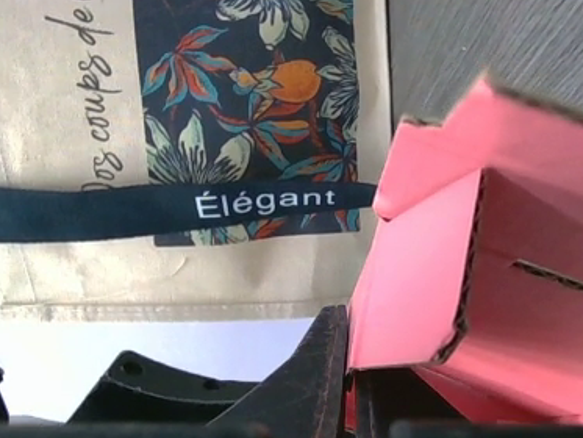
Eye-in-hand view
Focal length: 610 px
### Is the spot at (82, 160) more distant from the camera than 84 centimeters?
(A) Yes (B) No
(B) No

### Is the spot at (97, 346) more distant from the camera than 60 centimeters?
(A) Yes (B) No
(A) Yes

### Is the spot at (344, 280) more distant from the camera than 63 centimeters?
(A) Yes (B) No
(B) No

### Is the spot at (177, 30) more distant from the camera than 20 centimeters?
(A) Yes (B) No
(A) Yes

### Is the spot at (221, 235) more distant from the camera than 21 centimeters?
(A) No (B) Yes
(B) Yes

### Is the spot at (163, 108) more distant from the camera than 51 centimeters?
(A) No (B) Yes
(A) No

